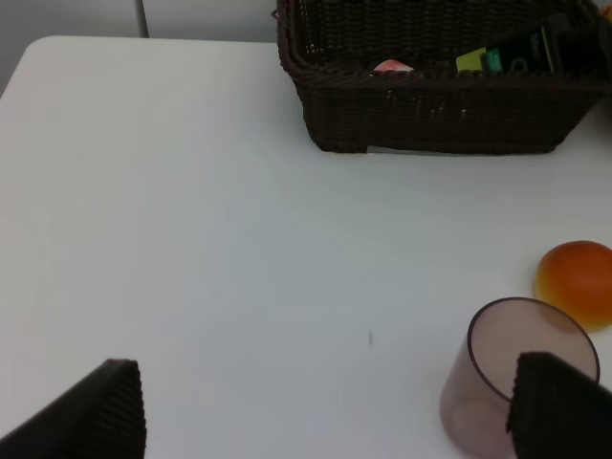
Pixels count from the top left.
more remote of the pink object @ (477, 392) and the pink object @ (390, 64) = The pink object @ (390, 64)
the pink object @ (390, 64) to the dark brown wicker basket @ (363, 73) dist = 11.3 centimetres
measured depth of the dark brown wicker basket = 46.9 centimetres
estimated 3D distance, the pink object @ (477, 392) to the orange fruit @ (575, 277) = 14.7 centimetres
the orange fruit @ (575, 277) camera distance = 40.6 centimetres
